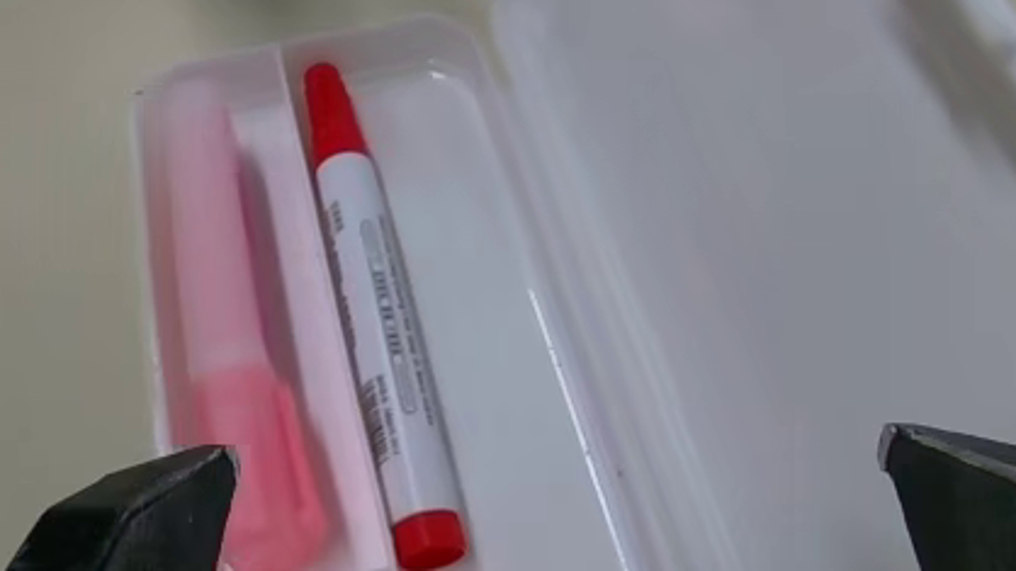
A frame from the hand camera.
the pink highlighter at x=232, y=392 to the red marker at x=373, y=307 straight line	1.4 inches
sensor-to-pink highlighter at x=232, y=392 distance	7.6 inches
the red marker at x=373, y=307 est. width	0.6 inches
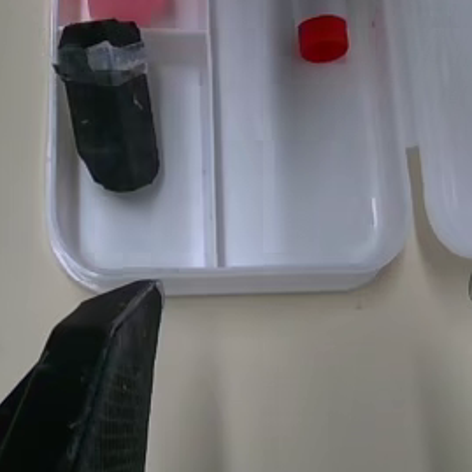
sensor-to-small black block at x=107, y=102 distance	6.1 inches
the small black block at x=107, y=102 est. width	0.7 inches
